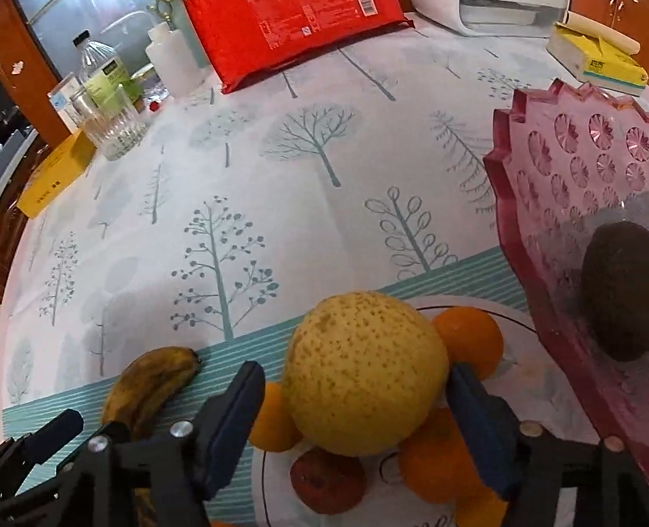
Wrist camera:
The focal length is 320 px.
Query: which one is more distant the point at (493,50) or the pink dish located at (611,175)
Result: the point at (493,50)
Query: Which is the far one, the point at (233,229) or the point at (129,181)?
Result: the point at (129,181)
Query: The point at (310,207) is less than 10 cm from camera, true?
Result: no
